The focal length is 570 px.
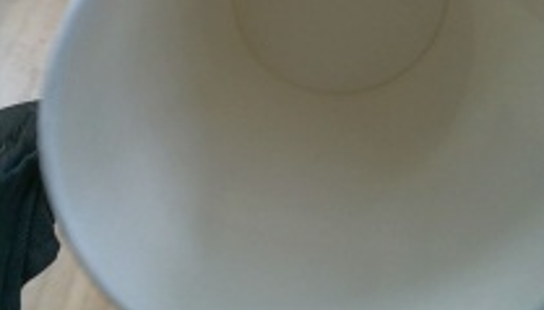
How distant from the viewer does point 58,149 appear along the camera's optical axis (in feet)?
0.22

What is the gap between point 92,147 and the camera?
0.07 m

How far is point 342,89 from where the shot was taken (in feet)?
0.41

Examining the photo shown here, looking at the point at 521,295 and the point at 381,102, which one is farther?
the point at 381,102

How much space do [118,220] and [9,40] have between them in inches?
6.20

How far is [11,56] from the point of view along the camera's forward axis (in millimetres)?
200

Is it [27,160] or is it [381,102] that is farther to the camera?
[381,102]

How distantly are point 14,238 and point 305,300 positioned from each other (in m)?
0.04

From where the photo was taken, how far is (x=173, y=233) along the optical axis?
0.279 feet

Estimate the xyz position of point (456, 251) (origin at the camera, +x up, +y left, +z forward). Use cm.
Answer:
(-1.3, -2.5, 8.2)

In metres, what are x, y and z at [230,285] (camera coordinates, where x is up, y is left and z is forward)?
(-0.019, 0.006, 0.085)

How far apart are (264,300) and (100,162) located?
31mm

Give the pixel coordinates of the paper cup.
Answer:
(339,126)

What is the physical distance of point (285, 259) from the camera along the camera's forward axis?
3.56 inches

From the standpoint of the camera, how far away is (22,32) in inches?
8.11

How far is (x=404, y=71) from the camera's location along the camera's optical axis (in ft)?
0.38

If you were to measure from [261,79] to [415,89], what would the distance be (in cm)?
3.1
